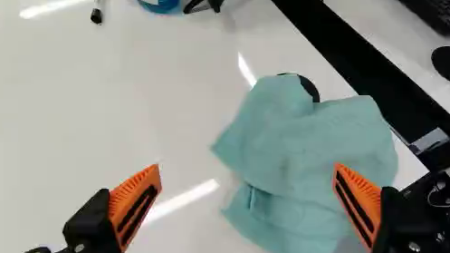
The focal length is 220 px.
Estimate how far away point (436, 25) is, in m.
0.395
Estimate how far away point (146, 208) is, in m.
0.159
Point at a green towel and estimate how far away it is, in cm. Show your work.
Position in the image: (284, 141)
Edge pixels: (250, 239), (347, 99)
Apparent size = √((347 - 250)² + (239 - 99)²) = 170 px
Actual size ≈ 20.6 cm
Distance = focal length · actual size / apparent size = 220 · 20.6 / 170 = 26.7 cm
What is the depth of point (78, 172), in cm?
28.3
